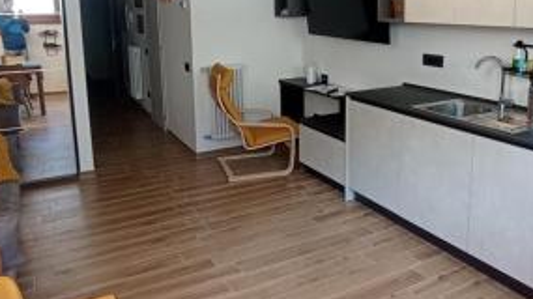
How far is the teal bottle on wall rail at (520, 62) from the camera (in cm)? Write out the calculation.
Edges: (520, 46), (519, 74)
Actual span ≈ 18.0 cm
Span in pixels = √((520 − 519)² + (74 − 46)²) = 28 px
Focal length ≈ 460 px
Distance from the camera = focal length × actual span / span in pixels = 460 × 18.0 / 28 = 295.7 cm
